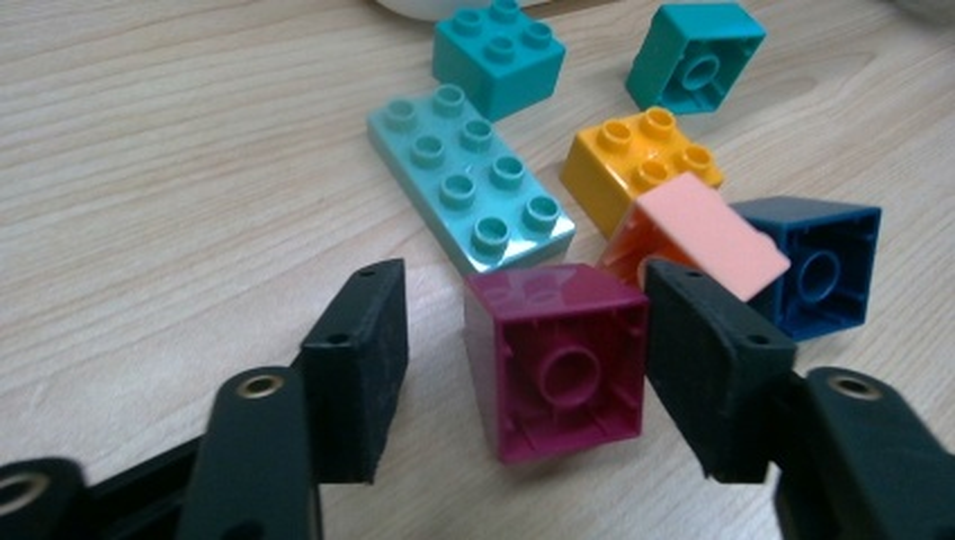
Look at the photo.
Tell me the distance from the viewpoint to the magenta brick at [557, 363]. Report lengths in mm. Around 86 mm.
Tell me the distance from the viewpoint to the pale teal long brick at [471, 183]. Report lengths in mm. Around 128 mm.
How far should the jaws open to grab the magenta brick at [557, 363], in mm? Around 26 mm.
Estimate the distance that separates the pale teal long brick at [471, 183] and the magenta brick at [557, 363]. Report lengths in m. Around 0.060 m.
